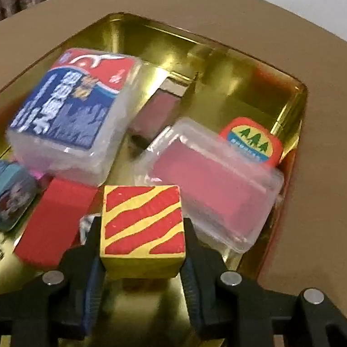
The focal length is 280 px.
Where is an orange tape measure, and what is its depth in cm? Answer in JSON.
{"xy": [253, 143], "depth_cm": 16.6}
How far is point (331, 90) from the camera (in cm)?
25.2
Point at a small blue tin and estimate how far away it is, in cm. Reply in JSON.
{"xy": [5, 195], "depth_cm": 13.8}
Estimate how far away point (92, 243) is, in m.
0.10
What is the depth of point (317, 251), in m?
0.15
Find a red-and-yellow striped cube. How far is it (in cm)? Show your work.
Pixel: (141, 227)
Edge pixels: (100, 232), (184, 232)
Size in the image = 184 - 100 = 84 px
Physical size: about 3.2 cm
Distance from the camera = focal length * physical size / size in the image = 280 * 3.2 / 84 = 10.7 cm
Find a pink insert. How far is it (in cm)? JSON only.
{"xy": [214, 184], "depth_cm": 14.8}
